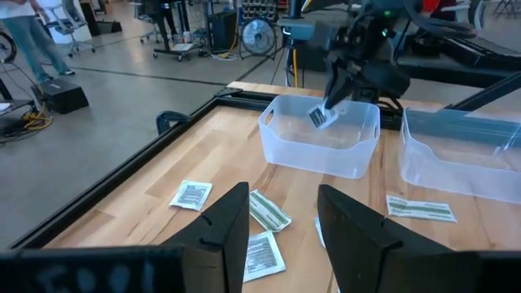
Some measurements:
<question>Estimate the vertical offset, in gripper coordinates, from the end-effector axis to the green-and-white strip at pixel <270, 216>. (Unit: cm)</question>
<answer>The gripper should go 16.2 centimetres down.</answer>
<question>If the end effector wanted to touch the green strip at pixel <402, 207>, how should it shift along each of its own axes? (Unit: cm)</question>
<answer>It's 19.2 centimetres right, 15.4 centimetres down and 23.3 centimetres forward.</answer>
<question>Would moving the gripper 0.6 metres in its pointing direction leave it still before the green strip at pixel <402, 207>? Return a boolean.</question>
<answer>false</answer>
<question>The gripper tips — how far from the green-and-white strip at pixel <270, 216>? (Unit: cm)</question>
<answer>That's about 27.6 centimetres.</answer>
